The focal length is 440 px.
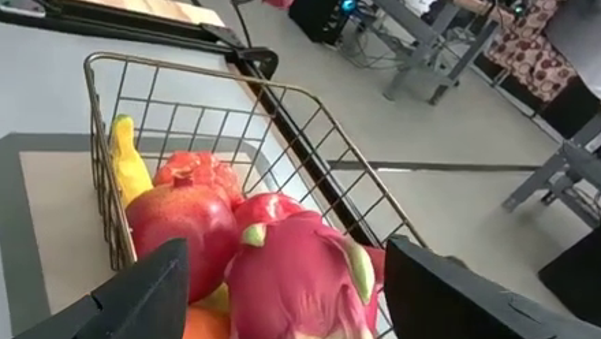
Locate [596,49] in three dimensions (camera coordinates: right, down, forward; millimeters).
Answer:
(2389, -967, 3889)

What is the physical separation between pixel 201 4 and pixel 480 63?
10.590ft

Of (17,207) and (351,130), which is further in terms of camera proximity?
(351,130)

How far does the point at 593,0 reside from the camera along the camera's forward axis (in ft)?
12.591

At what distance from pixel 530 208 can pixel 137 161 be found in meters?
3.181

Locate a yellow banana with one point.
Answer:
[123,163]

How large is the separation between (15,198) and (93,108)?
0.127 m

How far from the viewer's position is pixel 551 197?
3.216 meters

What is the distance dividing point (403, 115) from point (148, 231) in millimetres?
3119

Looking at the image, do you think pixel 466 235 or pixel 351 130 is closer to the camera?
pixel 466 235

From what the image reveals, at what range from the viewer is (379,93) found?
131.31 inches

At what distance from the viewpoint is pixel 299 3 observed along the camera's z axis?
11.553 feet

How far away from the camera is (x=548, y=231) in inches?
114.73

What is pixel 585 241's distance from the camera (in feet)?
7.397

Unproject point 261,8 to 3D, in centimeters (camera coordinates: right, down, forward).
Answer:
(-31.5, -126.4, 353.6)

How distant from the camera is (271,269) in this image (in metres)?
0.231

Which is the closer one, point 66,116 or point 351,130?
point 66,116

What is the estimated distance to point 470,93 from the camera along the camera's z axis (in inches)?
176.22

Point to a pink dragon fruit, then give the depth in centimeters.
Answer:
[297,290], 22.4 centimeters
